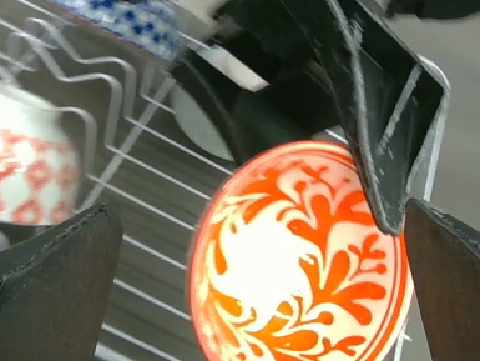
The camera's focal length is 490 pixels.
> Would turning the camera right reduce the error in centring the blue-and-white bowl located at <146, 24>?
no
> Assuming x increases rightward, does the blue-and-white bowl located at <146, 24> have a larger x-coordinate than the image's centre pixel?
no
